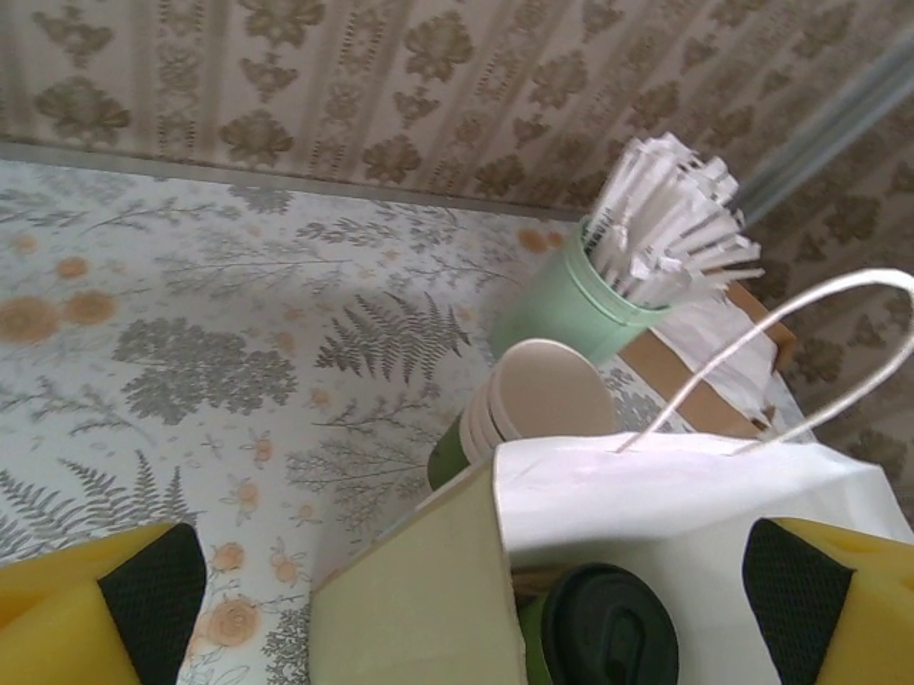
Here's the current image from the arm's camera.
(1) Dragging the round black lid to the right in the image: toward the centre or away from the centre?
Options: toward the centre | away from the centre
Solution: away from the centre
(2) A person stands in front of the camera, facing it. Which of their hands, left or right, is nearer to the round black lid?
Options: right | left
Solution: left
(3) If the two vertical halves of the frame changed places, would the part of the bag seen at <664, 507> be found to the left of the centre line?
Options: yes | no
Solution: yes
